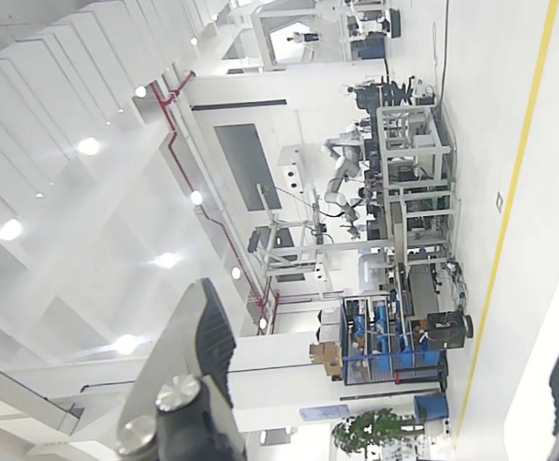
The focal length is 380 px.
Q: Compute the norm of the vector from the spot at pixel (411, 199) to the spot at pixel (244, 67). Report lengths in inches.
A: The distance of the spot at pixel (411, 199) from the spot at pixel (244, 67) is about 144.6 in.
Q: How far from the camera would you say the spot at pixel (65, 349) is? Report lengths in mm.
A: From where the picture was taken, the spot at pixel (65, 349) is about 4760 mm away.
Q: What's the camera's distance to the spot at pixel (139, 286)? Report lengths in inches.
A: Relative to the camera, the spot at pixel (139, 286) sits at a depth of 227.3 in.
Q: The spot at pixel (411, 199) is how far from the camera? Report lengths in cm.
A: The z-distance from the camera to the spot at pixel (411, 199) is 397.1 cm.
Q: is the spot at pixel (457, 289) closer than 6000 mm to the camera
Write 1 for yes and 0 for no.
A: 1
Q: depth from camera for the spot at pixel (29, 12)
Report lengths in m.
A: Measured from the camera, the spot at pixel (29, 12) is 2.559 m away.
